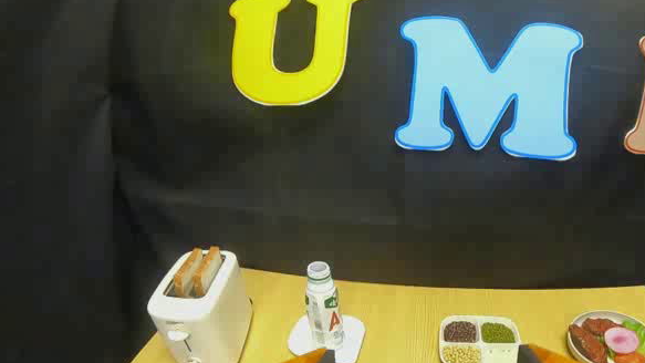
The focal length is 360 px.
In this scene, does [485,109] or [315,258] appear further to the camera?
[315,258]

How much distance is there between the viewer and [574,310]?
1.975 ft

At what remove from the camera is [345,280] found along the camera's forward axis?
0.804m

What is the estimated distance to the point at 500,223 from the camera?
659 mm

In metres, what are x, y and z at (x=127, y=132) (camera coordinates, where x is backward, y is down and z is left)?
(-0.823, -0.149, 0.507)

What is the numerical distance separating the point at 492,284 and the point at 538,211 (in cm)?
22.6

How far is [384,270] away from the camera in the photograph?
767 millimetres

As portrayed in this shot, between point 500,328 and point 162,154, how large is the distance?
2.804 feet

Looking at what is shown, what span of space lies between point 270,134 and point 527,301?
687mm

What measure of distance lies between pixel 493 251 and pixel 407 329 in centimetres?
26.4

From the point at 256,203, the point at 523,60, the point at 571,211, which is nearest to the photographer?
the point at 523,60

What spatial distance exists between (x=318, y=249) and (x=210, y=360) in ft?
1.234

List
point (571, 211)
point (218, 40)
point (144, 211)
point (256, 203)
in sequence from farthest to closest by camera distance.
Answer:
point (144, 211) → point (256, 203) → point (218, 40) → point (571, 211)

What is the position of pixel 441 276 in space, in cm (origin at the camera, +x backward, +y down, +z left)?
(-73.7, 23.8, -25.5)

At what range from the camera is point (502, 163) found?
619mm

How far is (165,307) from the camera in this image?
48.2 centimetres

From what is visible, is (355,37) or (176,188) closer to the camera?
(355,37)

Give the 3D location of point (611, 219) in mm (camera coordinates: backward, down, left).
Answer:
(-583, 83, -599)

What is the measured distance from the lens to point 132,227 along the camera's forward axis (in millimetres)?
921

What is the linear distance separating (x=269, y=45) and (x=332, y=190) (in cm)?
35.6

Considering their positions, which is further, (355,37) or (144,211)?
(144,211)

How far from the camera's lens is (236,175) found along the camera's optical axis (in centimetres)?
77.9

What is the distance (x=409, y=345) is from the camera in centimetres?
57.2
